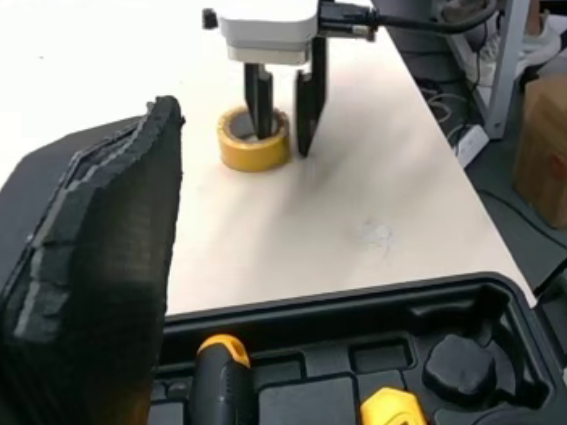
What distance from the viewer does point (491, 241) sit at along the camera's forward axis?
0.347m

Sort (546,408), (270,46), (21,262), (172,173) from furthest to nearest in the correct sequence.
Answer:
1. (270,46)
2. (546,408)
3. (172,173)
4. (21,262)

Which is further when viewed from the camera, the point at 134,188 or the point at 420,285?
the point at 420,285

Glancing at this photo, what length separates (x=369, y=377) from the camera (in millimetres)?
277

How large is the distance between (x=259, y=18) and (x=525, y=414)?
0.738 ft

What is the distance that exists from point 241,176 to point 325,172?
55mm

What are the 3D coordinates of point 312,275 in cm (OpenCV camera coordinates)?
(1.6, 3.4, 34.5)

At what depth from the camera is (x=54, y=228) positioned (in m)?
0.064

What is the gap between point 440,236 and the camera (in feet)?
1.165

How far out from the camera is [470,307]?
29.3 cm

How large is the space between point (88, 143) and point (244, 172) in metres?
0.347

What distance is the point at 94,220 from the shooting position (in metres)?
0.067

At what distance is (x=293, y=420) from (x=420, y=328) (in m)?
0.075

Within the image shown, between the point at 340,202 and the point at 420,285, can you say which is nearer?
the point at 420,285

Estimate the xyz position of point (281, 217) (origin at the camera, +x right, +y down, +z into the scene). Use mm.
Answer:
(-1, 3, 387)

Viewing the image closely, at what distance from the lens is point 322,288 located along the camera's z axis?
1.104 feet

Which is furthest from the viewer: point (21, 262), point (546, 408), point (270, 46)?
point (270, 46)

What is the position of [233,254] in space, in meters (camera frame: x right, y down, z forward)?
(-0.028, 0.023, 0.368)

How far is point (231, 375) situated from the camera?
0.896ft

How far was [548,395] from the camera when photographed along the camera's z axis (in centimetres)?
25.1

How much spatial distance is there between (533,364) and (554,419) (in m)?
0.025

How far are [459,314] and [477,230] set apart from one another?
3.08 inches

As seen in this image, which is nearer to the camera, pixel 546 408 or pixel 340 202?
pixel 546 408
